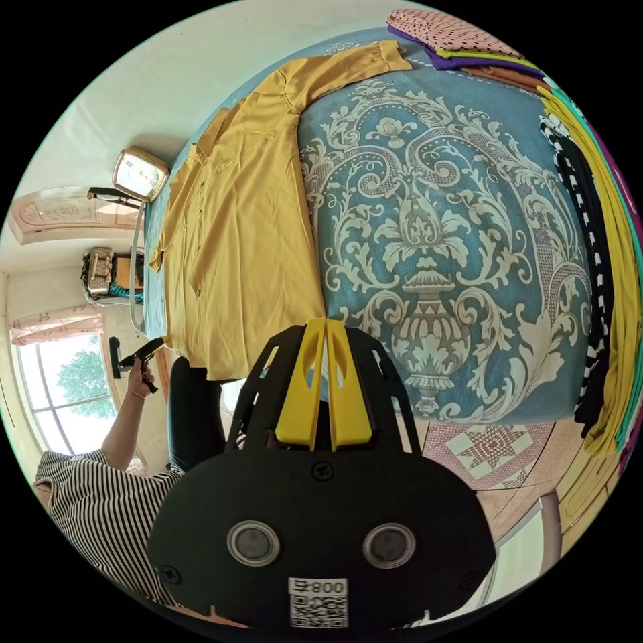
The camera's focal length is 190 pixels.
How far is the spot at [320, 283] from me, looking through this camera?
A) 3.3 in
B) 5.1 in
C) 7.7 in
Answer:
C
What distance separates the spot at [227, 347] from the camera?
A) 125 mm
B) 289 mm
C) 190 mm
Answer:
B
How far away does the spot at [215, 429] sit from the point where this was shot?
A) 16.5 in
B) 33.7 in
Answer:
A
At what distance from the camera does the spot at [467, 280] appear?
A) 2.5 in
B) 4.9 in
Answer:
B
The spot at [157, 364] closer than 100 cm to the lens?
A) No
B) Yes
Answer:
A
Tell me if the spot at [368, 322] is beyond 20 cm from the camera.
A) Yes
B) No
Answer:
B
